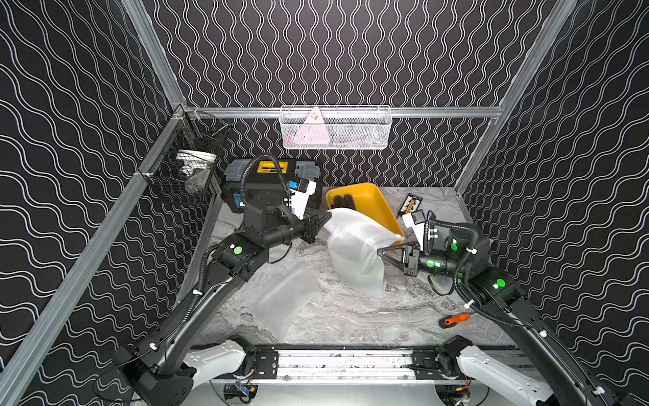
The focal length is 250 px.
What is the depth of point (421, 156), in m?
1.134
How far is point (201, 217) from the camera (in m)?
1.139
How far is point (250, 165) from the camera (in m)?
0.437
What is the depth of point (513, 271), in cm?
89.2
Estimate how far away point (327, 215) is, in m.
0.642
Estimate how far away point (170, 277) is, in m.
0.888
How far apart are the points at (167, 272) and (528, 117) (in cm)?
132.9
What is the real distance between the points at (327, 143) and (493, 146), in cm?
69.3
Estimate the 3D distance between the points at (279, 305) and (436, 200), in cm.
84.3
